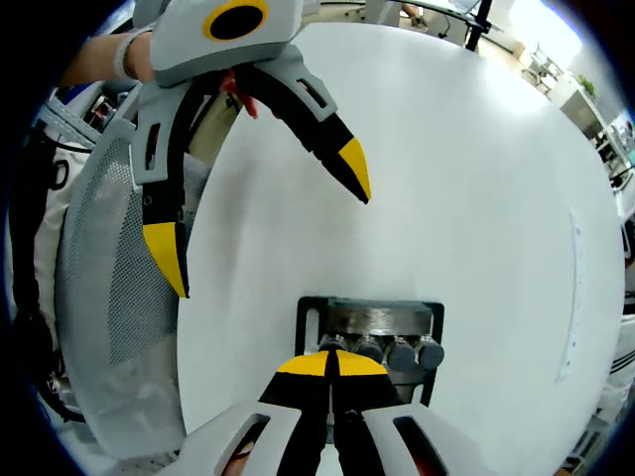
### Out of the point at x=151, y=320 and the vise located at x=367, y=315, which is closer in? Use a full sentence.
Weighing the point at x=151, y=320 against the vise located at x=367, y=315 for camera distance, the nearer is the vise located at x=367, y=315.

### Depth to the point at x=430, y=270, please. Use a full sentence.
From where the picture was taken, the point at x=430, y=270 is about 18 cm away.

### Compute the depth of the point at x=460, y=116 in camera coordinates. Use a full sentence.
The z-distance from the camera to the point at x=460, y=116 is 21 cm.

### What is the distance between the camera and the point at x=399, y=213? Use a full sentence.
The camera sees the point at x=399, y=213 at a depth of 20 cm.

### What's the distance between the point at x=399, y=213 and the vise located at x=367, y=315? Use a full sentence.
The direct distance between the point at x=399, y=213 and the vise located at x=367, y=315 works out to 11 cm.

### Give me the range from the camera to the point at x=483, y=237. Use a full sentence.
From the look of it, the point at x=483, y=237 is 18 cm from the camera.

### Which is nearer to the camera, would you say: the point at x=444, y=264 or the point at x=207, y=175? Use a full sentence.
Looking at the point at x=444, y=264 and the point at x=207, y=175, the camera sits closer to the point at x=444, y=264.

